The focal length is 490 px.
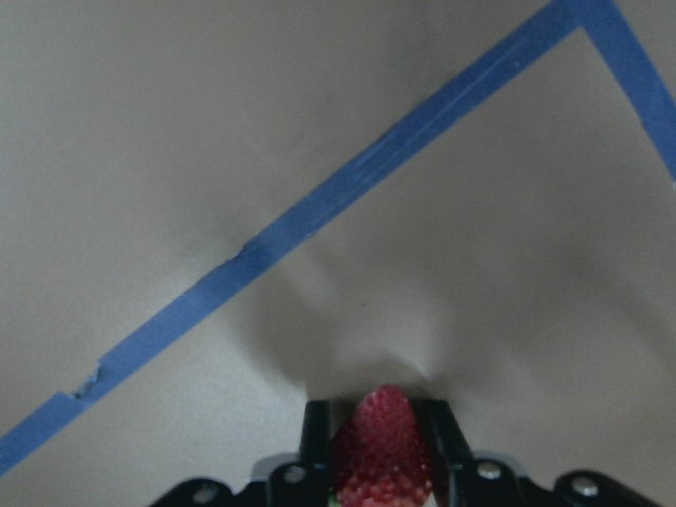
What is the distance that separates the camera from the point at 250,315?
0.148 metres

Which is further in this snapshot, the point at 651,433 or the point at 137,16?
the point at 651,433

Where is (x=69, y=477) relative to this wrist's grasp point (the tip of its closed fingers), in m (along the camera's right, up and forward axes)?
(-0.101, -0.016, 0.000)

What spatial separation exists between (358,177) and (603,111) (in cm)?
6.9

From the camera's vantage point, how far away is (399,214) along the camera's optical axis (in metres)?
0.141

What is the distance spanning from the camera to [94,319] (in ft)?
0.489

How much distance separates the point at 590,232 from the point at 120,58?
0.141m

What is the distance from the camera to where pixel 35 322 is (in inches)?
5.89

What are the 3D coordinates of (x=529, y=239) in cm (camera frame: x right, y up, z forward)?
(5.5, 0.5, 14.1)

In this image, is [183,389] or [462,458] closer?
[462,458]

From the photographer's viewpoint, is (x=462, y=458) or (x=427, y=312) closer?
(x=462, y=458)

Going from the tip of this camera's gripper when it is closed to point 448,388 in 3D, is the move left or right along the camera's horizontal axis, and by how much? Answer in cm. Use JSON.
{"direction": "right", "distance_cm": 2.1}

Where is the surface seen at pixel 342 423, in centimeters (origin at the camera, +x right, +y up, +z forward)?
(0.1, -5.3, 15.5)

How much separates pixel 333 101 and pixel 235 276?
0.058 metres

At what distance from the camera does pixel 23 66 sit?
0.443 feet

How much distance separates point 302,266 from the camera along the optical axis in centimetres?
14.5

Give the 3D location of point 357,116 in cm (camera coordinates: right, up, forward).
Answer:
(0.5, 3.8, 13.6)

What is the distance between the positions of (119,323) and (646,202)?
0.158 m

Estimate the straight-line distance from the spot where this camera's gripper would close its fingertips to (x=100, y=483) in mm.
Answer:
92

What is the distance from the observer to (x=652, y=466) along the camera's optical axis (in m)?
0.154

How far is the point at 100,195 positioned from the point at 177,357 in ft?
0.175

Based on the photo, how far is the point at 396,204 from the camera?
0.140 metres

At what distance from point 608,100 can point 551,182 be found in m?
0.026

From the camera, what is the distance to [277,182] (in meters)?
0.140
